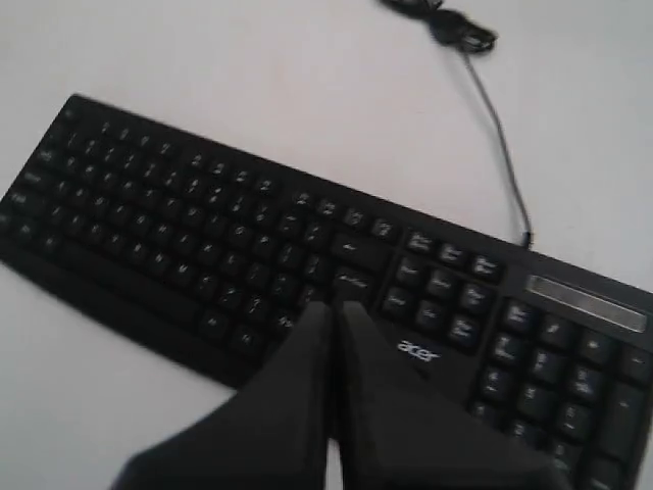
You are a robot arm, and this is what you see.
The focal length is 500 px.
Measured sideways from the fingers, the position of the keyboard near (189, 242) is 0.089 meters left.
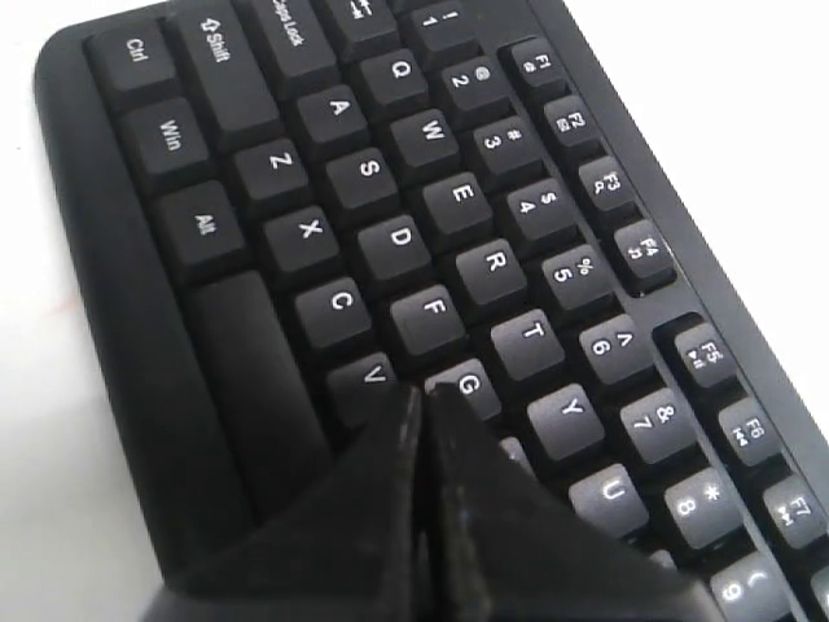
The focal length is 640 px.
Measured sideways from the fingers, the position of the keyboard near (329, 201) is 0.021 meters left.
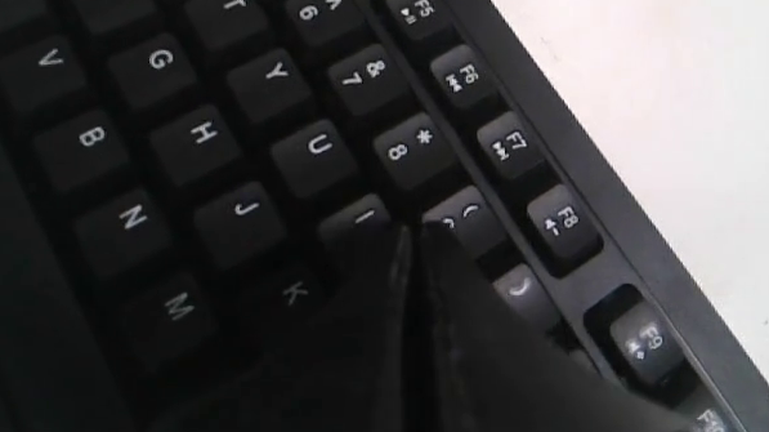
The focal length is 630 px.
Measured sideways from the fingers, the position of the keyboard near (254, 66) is 0.033 meters left.
